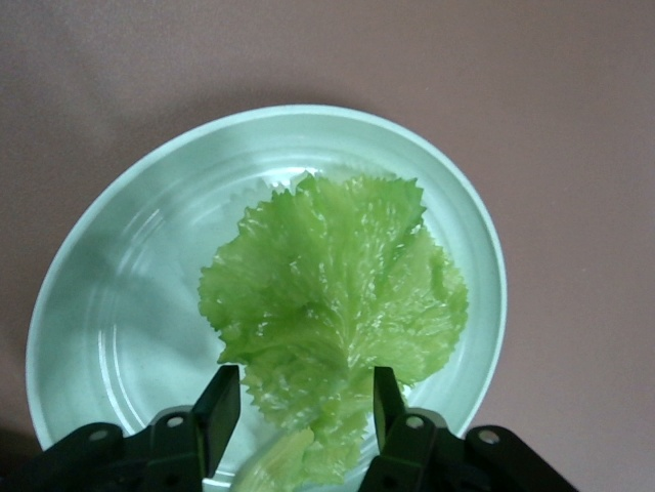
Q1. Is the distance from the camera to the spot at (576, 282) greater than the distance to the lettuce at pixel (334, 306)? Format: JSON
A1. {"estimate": true}

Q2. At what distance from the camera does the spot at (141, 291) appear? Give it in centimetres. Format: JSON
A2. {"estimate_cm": 15.1}

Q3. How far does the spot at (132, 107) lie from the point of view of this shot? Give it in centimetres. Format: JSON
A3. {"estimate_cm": 14.6}

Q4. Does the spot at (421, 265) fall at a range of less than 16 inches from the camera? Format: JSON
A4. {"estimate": true}

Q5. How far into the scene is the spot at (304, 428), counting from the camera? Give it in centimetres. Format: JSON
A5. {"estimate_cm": 17.1}

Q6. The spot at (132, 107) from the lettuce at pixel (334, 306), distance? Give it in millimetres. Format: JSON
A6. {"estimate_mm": 107}

